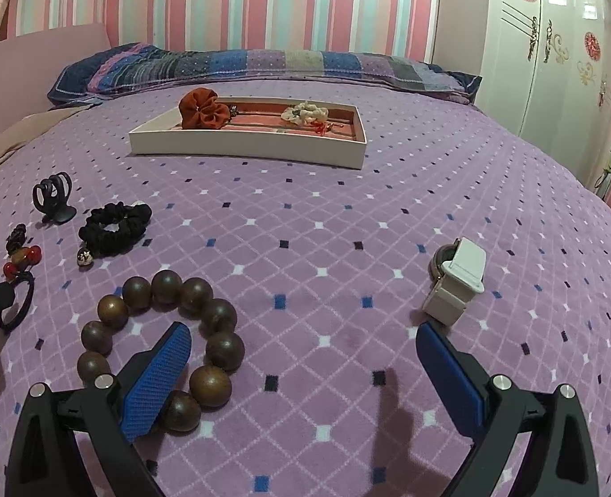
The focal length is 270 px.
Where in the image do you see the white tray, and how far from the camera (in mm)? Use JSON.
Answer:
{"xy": [248, 143], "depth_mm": 313}

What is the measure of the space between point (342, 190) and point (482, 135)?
0.603 m

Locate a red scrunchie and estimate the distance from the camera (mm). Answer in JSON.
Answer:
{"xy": [203, 108], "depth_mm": 374}

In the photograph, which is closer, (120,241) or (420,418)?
(420,418)

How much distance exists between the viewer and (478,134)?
585mm

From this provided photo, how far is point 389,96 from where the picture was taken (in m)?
0.854

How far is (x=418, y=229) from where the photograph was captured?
0.224m

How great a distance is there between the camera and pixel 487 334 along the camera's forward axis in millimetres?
142

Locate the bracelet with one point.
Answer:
(163, 320)

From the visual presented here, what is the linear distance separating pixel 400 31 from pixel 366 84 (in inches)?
33.43

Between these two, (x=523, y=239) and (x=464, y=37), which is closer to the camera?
(x=523, y=239)

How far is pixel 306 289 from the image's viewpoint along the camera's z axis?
0.166 m

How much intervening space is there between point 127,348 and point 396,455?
0.486 ft

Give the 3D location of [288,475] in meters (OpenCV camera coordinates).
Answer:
(-0.007, 0.099, 0.089)

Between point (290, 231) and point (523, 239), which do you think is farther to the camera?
point (523, 239)

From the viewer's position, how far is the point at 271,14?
124.3 cm

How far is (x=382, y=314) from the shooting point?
0.155 meters

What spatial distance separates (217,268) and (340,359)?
0.095m

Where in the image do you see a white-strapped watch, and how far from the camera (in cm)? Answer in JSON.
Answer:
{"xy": [457, 281], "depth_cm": 12.9}

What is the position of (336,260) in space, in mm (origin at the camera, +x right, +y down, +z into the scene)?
(21, 8, 187)

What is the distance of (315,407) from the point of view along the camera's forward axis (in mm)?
113
